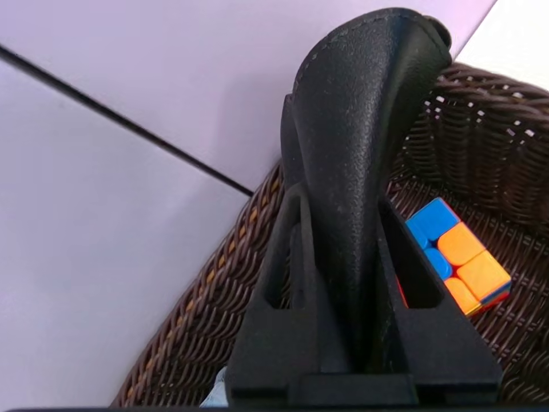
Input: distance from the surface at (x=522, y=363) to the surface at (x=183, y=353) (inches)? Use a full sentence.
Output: The distance of the surface at (x=522, y=363) from the surface at (x=183, y=353) is about 7.9 inches.
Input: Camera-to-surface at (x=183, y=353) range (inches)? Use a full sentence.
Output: The distance between the lens and the surface at (x=183, y=353) is 8.8 inches.
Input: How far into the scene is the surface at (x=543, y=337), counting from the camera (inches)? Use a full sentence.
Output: The surface at (x=543, y=337) is at a depth of 7.9 inches.
